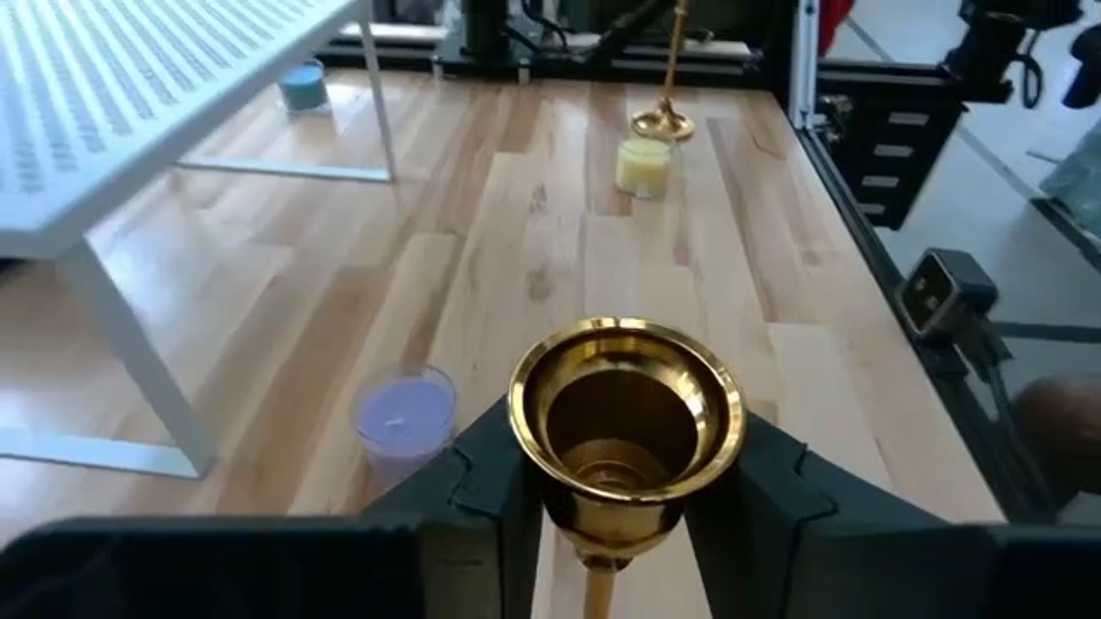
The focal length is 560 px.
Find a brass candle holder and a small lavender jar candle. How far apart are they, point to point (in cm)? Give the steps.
Brass candle holder: pixel (625, 396), depth ≈ 9.4 cm
Small lavender jar candle: pixel (406, 398), depth ≈ 29.0 cm
Difference in the image plane ≈ 9.3 cm
Depth difference = 29.0 - 9.4 = 19.6 cm
Total distance = sqrt(difference in the image plane^2 + depth difference^2) = sqrt(9.3^2 + 19.6^2) = 21.7 cm
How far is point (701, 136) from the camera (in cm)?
63.0
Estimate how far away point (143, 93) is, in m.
0.284
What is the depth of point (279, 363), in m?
0.360
